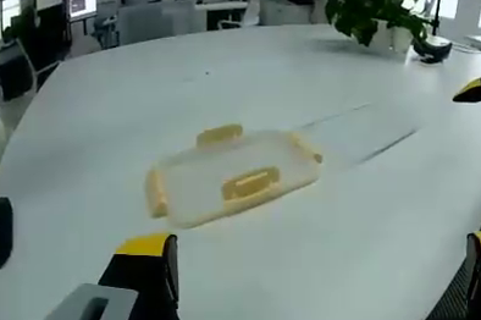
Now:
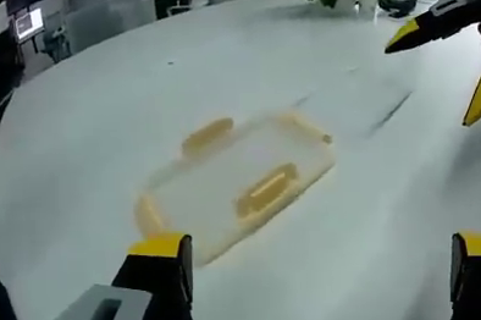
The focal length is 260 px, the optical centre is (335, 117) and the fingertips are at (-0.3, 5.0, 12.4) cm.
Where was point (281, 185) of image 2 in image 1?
[263, 182]
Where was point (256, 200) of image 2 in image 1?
[239, 189]
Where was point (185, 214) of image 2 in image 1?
[184, 189]
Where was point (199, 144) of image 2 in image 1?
[210, 140]
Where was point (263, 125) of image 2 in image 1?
[268, 139]
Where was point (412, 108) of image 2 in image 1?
[409, 145]
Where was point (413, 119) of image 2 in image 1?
[407, 154]
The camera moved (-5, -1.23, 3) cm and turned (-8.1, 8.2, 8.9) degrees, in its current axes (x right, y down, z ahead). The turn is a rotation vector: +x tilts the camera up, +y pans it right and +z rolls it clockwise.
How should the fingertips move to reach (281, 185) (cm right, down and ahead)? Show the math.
Same point in image 1: (263, 182)
Lens distortion: small
Corrected for the turn = (263, 182) rotated by (8.1, -8.2, -8.9) degrees = (232, 160)
Shift in x = 232 - 281 = -49 px
Pixels from centre = 232 - 335 = -103 px
Depth = (focal length * move right - pixels from centre * move ahead) / shift = (260 * (-5) - (-103) * 3) / (-49) = (-1300 - (-309)) / (-49) = -991 / (-49) = 20.2 cm
Right of the camera: about -4.4 cm
Down from the camera: about 5.5 cm
Offset = (right, down, depth) - fingertips = (-4.4, 5.5, 20.2) - (-0.3, 5.0, 12.4) = (-4.1, 0.5, 7.8) cm
Between the fingers? no
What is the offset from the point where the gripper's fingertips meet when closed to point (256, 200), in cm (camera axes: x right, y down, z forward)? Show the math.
Same point in image 1: (239, 189)
Lens distortion: small
Corrected for the turn = (239, 189) rotated by (8.1, -8.2, -8.9) degrees = (208, 171)
Shift in x = 208 - 256 = -48 px
Pixels from centre = 208 - 335 = -127 px
Depth = (focal length * move right - pixels from centre * move ahead) / shift = (260 * (-5) - (-127) * 3) / (-48) = (-1300 - (-381)) / (-48) = -919 / (-48) = 19.1 cm
Right of the camera: about -6.2 cm
Down from the camera: about 6.6 cm
Offset = (right, down, depth) - fingertips = (-6.2, 6.6, 19.1) - (-0.3, 5.0, 12.4) = (-5.9, 1.6, 6.7) cm
Between the fingers? no
